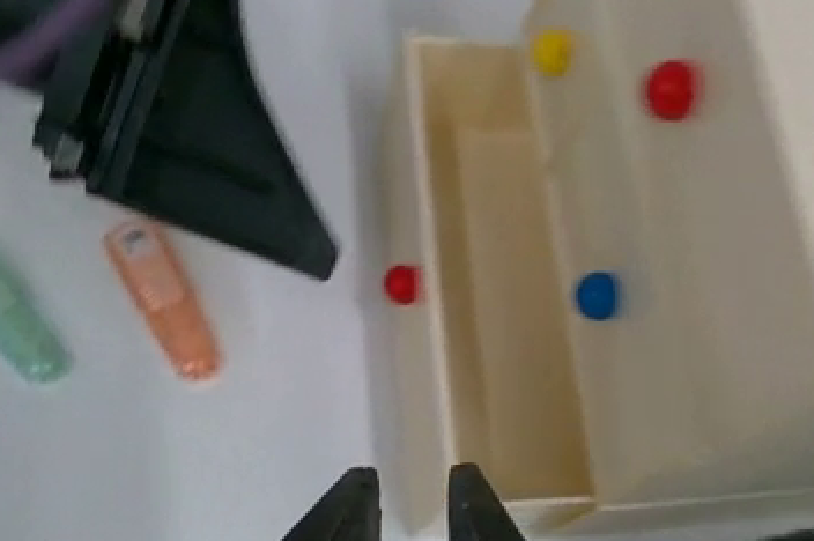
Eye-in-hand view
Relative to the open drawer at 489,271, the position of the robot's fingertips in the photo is lower.
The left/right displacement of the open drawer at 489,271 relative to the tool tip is 3 cm to the right.
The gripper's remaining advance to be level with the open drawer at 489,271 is 26 cm.
